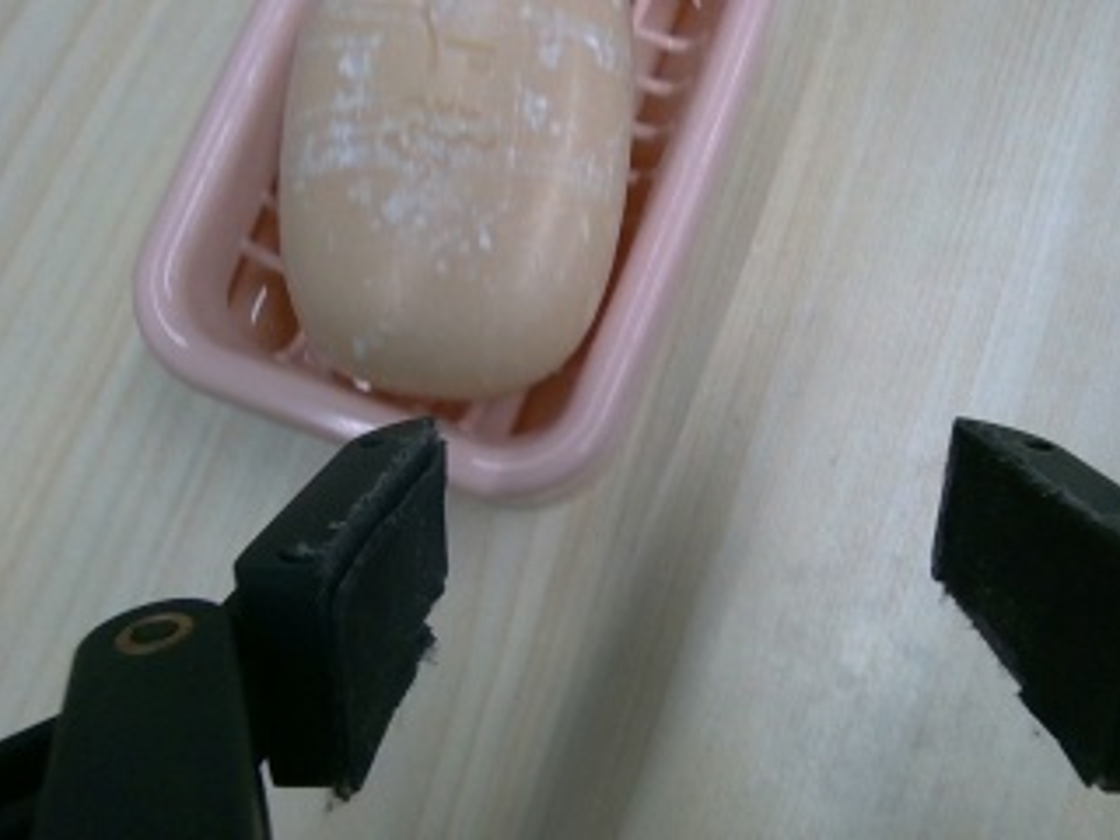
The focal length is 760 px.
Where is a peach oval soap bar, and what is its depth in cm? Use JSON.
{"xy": [460, 96], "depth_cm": 11.6}
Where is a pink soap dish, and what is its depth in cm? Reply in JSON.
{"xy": [530, 439], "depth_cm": 12.5}
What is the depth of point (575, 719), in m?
0.149
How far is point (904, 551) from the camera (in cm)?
15.5
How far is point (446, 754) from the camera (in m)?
0.148
